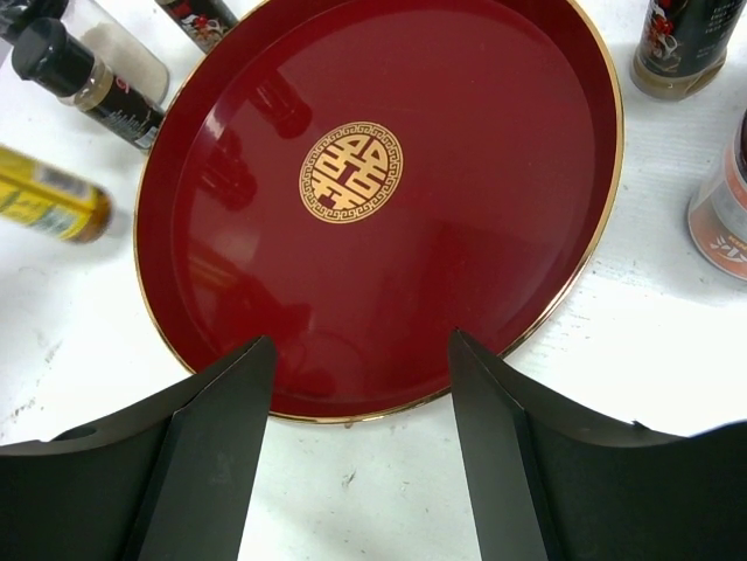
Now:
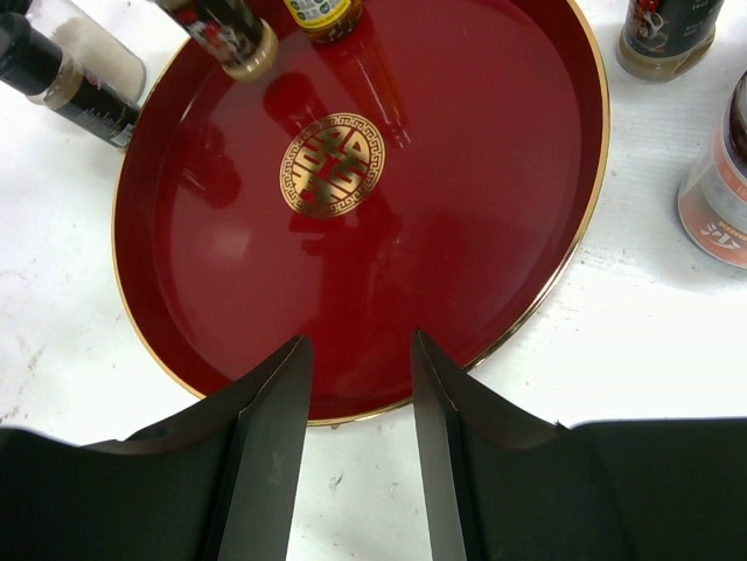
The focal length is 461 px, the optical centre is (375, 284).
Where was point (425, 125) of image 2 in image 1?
[443, 136]
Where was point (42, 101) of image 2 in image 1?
[72, 102]
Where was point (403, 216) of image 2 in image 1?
[419, 223]
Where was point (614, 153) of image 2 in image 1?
[626, 168]
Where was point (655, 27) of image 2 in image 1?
[669, 48]
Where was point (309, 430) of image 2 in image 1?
[323, 429]
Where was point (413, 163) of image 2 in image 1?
[431, 172]
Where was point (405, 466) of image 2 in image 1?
[416, 466]
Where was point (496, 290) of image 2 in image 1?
[509, 297]
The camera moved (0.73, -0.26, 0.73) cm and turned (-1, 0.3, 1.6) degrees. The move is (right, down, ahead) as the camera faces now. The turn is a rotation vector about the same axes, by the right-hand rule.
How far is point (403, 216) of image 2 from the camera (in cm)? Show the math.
Match in image 1: (419, 223)
Lens distortion: small
Corrected for the turn = (419, 223) rotated by (1, -0.3, -1.6) degrees = (415, 214)
Disparity in x = 415 − 403 = 12 px
Pixels from centre = 415 − 375 = 40 px
Depth = (focal length × move right − pixels from centre × move ahead) / disparity = (461 × 0.73 − 40 × 0.73) / 12 = (336.53 − 29.2) / 12 = 307.33 / 12 = 25.6 cm
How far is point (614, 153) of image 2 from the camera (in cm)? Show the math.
Match in image 1: (626, 168)
Lens distortion: small
Corrected for the turn = (626, 168) rotated by (1, -0.3, -1.6) degrees = (621, 153)
Disparity in x = 621 − 614 = 7 px, too small to triangulate
Depth ≈ 22.5 cm
